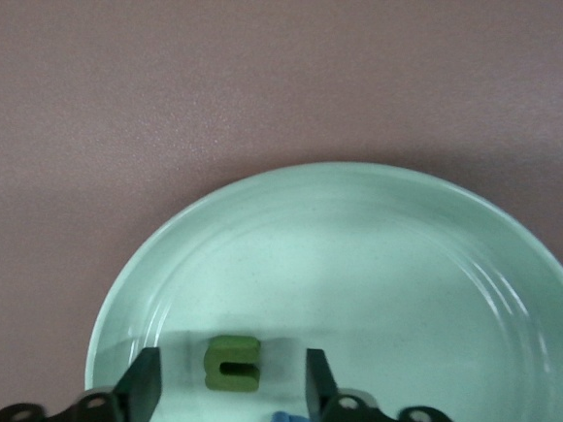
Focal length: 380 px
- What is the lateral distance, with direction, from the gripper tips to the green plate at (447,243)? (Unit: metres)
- Right 0.086m.
